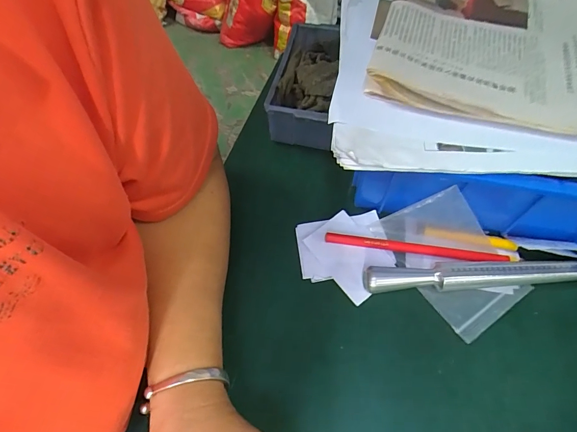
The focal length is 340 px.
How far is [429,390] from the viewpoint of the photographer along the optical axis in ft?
0.830

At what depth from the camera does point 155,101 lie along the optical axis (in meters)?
0.163

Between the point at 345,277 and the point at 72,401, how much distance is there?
0.208 metres

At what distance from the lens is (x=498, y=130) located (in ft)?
0.818

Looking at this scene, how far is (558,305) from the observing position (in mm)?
280

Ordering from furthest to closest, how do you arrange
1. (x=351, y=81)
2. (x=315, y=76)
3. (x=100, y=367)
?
(x=315, y=76)
(x=351, y=81)
(x=100, y=367)

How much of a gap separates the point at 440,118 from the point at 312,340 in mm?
198

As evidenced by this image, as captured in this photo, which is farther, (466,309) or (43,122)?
(466,309)

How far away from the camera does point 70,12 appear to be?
11.2cm

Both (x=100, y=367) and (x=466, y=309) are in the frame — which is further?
(x=466, y=309)

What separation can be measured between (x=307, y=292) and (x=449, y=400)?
0.428ft

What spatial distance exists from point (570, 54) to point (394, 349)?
10.87 inches

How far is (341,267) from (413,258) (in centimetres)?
6.6

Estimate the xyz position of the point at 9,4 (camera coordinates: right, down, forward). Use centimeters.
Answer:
(-8.1, -6.1, 9.9)

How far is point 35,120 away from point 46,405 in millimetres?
115

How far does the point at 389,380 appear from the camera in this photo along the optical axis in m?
0.257

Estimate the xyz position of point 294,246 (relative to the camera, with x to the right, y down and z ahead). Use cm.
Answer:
(0.5, 2.8, 31.3)

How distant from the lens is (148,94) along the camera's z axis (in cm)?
15.7

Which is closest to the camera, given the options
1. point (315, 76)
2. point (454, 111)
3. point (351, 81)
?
point (454, 111)

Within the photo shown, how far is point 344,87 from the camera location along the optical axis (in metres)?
0.280

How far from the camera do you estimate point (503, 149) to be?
9.70 inches

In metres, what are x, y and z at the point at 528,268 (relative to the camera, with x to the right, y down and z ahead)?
(0.196, 0.043, 0.280)

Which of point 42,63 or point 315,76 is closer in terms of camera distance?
point 42,63
